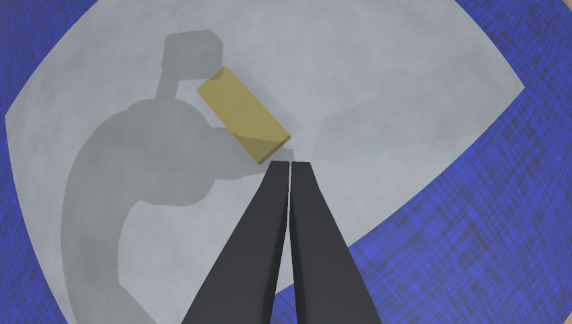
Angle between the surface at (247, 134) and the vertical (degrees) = 90
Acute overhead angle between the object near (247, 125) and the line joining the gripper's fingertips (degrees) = 47
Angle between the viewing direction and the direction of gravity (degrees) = 9
